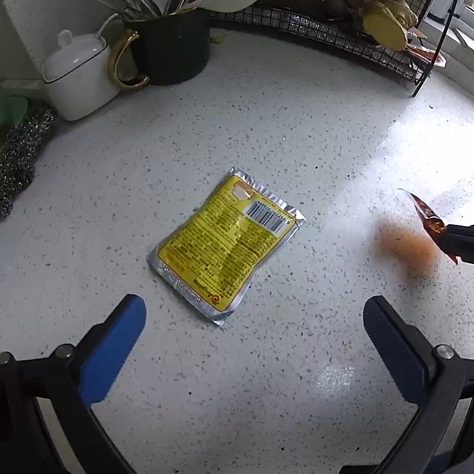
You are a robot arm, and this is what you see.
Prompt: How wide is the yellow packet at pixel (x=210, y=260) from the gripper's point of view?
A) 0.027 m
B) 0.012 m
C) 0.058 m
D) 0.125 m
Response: C

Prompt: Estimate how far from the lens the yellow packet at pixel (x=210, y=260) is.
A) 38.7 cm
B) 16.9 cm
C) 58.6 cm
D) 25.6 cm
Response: B

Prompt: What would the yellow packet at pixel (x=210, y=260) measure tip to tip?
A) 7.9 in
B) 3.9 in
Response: B

